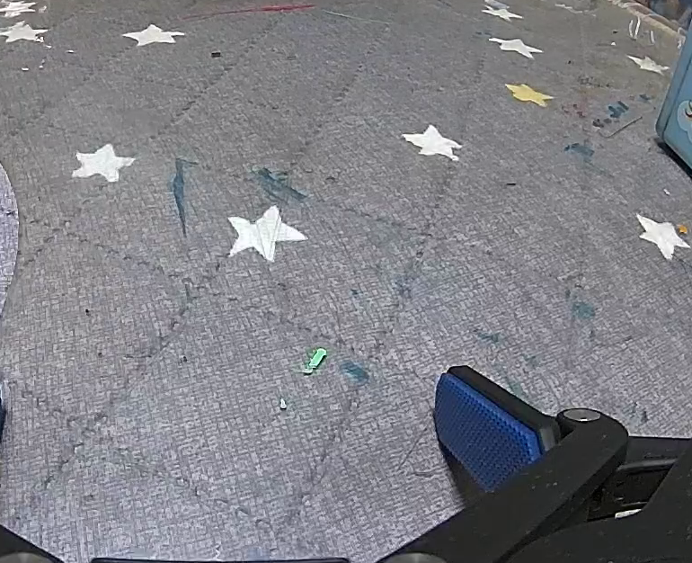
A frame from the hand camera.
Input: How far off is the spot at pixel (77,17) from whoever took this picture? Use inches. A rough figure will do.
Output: The spot at pixel (77,17) sits about 13 in away.
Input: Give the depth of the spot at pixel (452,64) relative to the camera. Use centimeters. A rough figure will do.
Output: I'd say 32 cm.
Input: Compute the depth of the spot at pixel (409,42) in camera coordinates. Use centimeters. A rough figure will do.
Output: The spot at pixel (409,42) sits about 33 cm away.
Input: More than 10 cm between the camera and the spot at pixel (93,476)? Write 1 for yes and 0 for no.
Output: 1
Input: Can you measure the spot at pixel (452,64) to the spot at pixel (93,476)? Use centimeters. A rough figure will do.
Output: Roughly 26 cm in a straight line.
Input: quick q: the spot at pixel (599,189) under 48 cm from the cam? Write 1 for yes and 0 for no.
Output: 1
